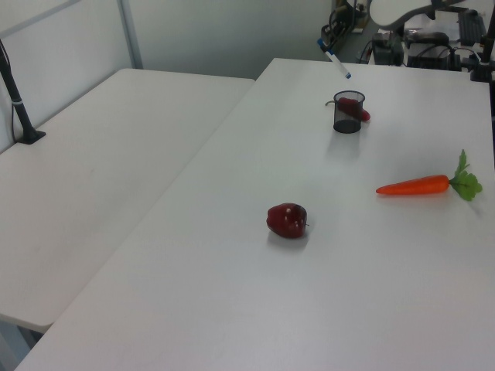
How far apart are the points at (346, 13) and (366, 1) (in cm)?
6.7
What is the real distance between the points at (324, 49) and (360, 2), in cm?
19.8
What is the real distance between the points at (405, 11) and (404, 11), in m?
0.002
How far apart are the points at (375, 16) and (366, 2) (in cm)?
12.1
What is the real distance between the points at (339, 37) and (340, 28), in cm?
5.4
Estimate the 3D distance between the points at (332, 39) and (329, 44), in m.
0.027
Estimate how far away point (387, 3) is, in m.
1.006
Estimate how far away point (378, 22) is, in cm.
104.3
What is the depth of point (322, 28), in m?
1.233
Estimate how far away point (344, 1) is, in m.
1.181
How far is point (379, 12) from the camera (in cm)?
102.6
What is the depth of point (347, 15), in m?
1.191
